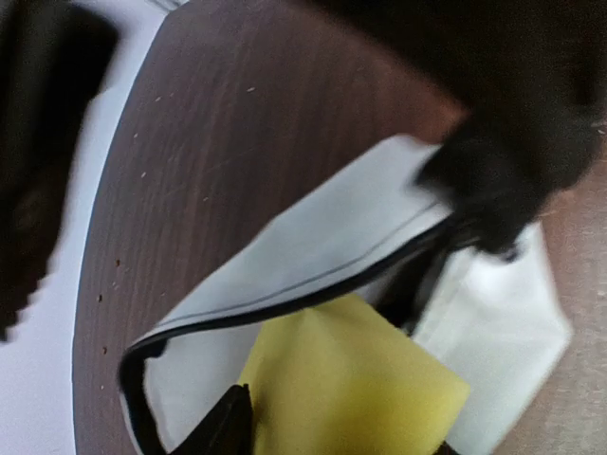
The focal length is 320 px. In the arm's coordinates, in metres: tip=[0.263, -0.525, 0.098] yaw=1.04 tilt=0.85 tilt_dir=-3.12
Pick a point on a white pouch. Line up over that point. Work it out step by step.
White pouch: at (494, 324)
Where the gripper would land: (315, 402)
Gap right in the image ~ 0.056 m
Gap up in the image ~ 0.021 m
Image right, in the arm's axes = (cos(yaw), sin(yaw)) = (cos(1.04), sin(1.04)) = (0.506, 0.862)
Image up, in the arm's axes = (-sin(yaw), cos(yaw)) = (-0.862, 0.506)
Move = gap right * image right + gap up * image up = 0.056 * (0.506, 0.862) + 0.021 * (-0.862, 0.506) = (0.010, 0.059) m
Goal = tip + move = (0.263, -0.525) + (0.010, 0.059) = (0.273, -0.466) m
Distance to move = sqrt(0.010**2 + 0.059**2) = 0.060 m
Lined up already (within 0.02 m)? 0.060 >= 0.02, so no
